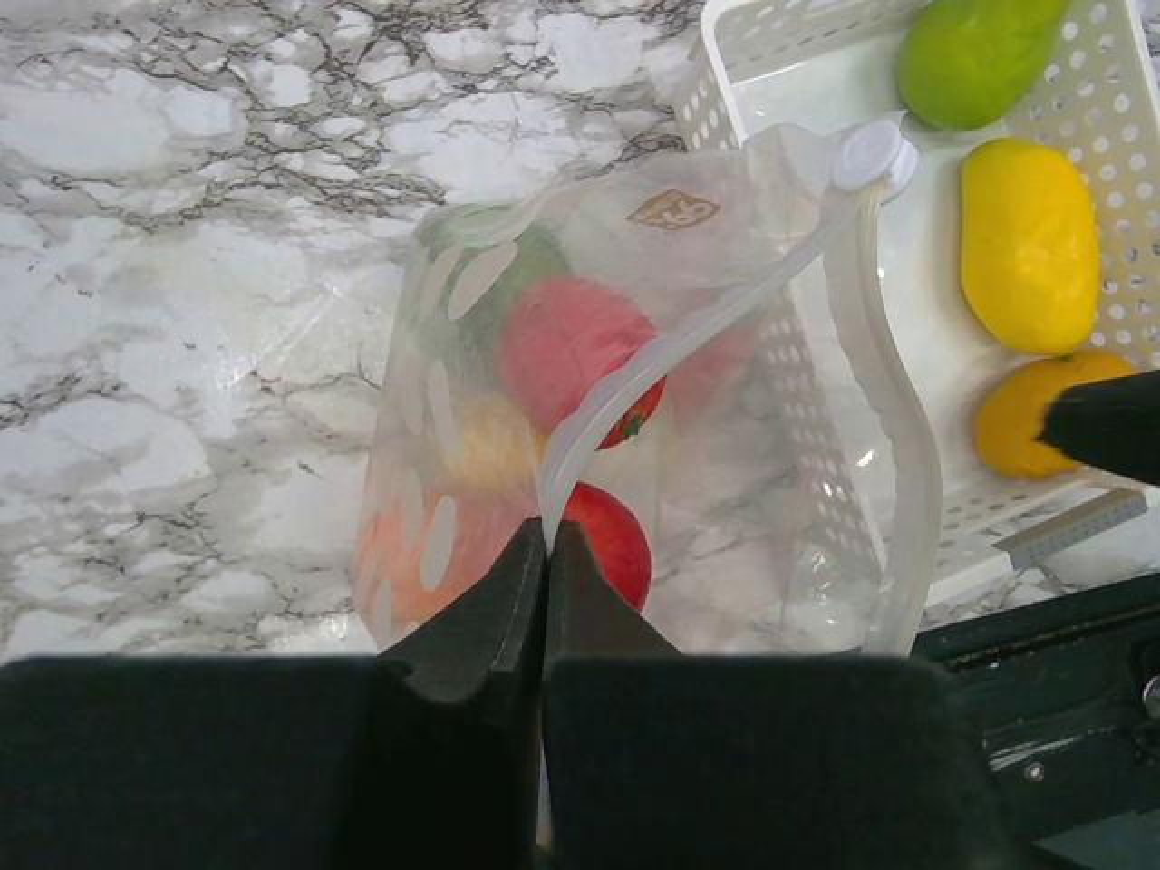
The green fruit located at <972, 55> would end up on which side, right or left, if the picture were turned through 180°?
left
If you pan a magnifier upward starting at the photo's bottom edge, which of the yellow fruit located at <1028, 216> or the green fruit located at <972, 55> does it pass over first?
the yellow fruit
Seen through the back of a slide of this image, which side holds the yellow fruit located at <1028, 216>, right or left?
left
